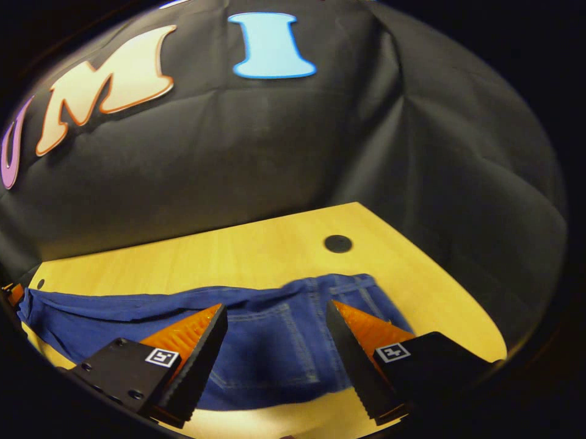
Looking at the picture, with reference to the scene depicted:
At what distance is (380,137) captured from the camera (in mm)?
495

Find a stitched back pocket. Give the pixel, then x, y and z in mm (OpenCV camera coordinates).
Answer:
(267, 341), at (-24, 147, 169)

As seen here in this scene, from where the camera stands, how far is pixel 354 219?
0.442 meters

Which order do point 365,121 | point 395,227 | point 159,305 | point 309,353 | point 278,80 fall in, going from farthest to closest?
point 395,227 > point 365,121 > point 278,80 > point 159,305 > point 309,353

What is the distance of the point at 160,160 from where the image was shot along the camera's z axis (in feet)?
0.941

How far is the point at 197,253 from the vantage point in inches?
13.51

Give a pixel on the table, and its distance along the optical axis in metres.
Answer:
(227, 256), 0.337 metres

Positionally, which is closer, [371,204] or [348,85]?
[348,85]

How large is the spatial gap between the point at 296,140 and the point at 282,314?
36.4cm

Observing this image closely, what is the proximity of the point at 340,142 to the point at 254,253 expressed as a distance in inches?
13.92

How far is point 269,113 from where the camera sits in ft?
1.086

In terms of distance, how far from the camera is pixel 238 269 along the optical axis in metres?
0.306

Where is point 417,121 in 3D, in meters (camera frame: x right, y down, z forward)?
(0.427, -0.374, 0.478)

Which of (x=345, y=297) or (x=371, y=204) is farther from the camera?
(x=371, y=204)

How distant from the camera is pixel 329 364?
0.457 feet

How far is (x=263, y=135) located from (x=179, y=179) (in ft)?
0.622

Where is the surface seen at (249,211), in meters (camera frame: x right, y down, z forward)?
(-0.096, -0.021, 0.425)

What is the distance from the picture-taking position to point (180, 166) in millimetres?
310

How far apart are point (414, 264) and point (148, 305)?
0.417 metres
